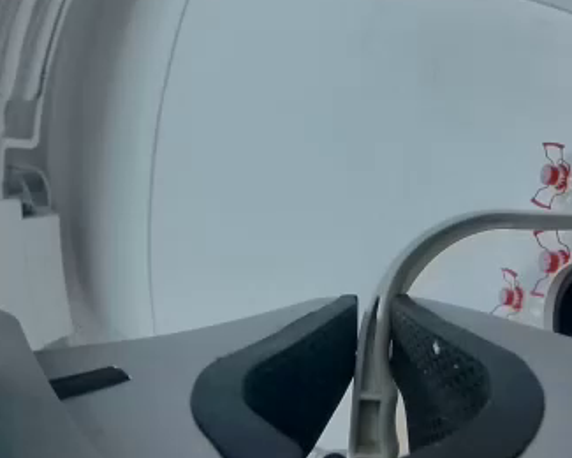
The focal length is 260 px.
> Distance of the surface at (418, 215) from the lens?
Looks like 787 mm.
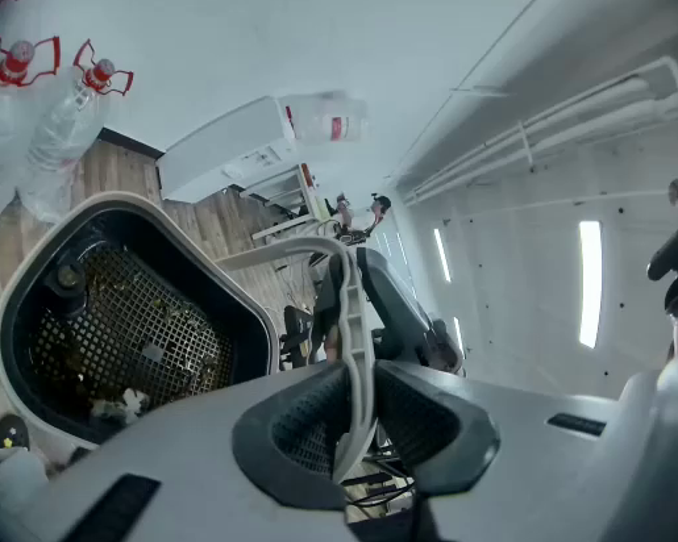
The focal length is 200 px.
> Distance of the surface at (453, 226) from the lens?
Looks like 3372 mm.
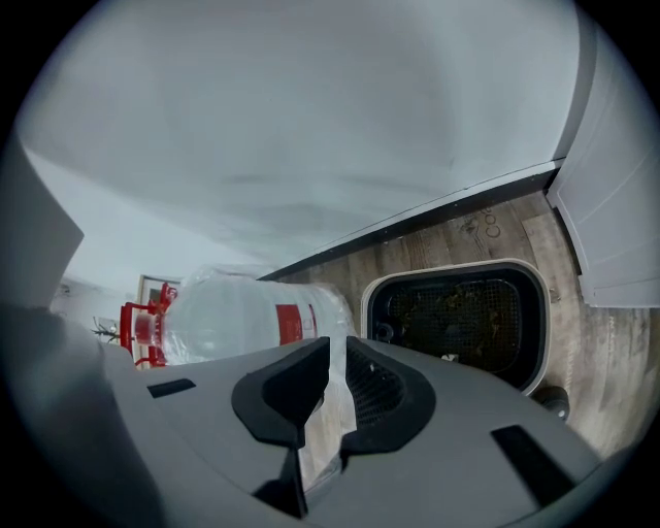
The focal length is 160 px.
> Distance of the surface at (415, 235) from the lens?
Looks like 382 mm.
